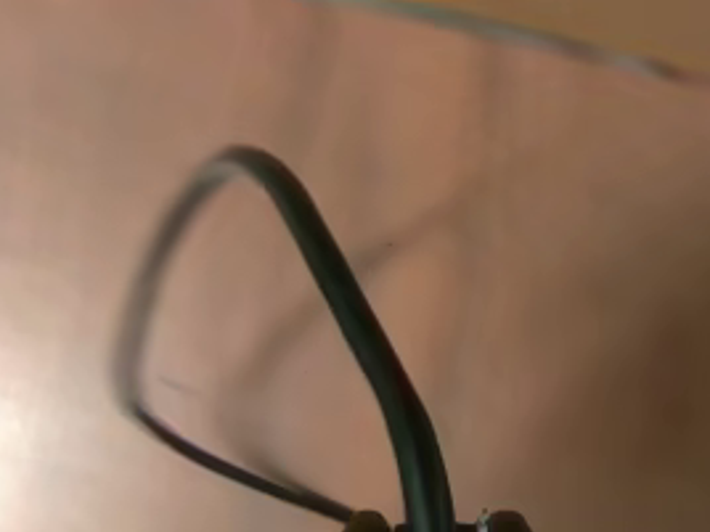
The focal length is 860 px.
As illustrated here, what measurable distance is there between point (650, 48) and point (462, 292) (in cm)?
12.8

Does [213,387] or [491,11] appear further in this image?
[491,11]

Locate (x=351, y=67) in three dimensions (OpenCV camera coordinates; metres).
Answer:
(-0.001, -0.076, 0.332)

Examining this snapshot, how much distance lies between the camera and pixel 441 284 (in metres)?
0.326

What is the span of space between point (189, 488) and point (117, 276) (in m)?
0.077

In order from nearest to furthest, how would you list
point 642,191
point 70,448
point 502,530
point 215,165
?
point 502,530
point 70,448
point 215,165
point 642,191

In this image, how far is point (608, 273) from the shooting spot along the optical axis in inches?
13.25

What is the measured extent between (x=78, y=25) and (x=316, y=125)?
92 mm

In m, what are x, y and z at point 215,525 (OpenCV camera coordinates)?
(-0.047, 0.089, 0.303)

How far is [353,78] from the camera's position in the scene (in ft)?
1.088

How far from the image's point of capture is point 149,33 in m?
0.323

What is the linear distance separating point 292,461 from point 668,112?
8.19 inches

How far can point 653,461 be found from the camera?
32.9 cm

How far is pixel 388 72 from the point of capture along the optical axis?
334 millimetres

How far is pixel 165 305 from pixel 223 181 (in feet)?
0.162

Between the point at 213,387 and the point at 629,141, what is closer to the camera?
the point at 213,387

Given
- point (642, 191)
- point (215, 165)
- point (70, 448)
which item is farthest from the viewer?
point (642, 191)

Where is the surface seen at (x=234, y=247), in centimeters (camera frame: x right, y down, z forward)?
(-4.2, -0.7, 31.6)

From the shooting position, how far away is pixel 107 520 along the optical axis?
29.8 cm

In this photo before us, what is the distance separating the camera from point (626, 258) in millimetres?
339

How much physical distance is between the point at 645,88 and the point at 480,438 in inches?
6.32

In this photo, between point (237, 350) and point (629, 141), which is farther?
point (629, 141)

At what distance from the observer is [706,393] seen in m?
0.336
